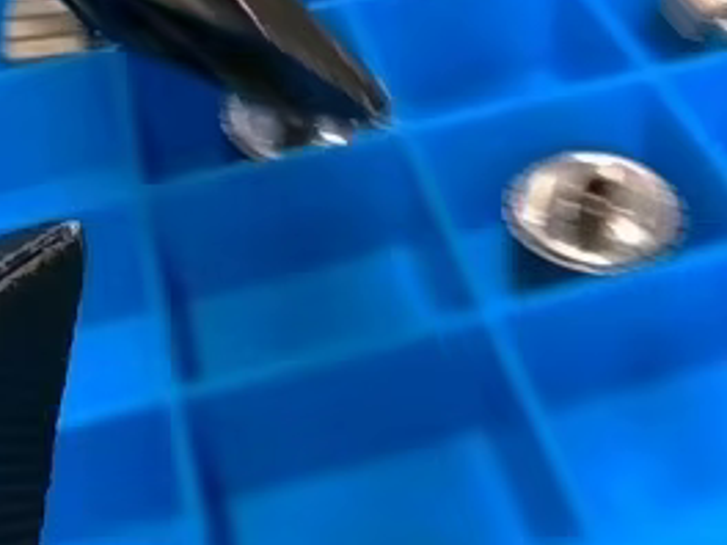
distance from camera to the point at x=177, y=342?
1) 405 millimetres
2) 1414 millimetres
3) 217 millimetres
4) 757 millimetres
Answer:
3
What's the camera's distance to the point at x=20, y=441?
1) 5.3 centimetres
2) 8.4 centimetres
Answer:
2
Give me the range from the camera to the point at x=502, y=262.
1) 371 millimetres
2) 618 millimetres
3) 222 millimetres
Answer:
3
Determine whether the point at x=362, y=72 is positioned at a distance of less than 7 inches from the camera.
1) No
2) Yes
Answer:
2
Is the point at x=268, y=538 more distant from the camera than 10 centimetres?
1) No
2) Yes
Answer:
2
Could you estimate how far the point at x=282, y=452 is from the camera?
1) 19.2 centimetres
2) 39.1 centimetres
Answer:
1
